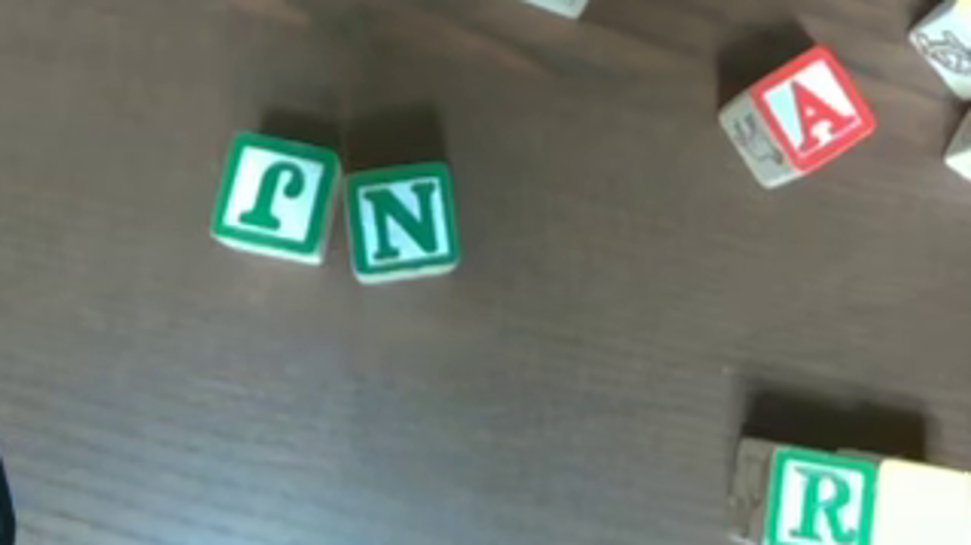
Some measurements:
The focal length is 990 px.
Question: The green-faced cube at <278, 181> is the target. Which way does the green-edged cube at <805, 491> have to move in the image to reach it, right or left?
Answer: left

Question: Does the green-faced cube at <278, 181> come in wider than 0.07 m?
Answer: no

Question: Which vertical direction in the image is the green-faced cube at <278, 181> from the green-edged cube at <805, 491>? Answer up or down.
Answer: up

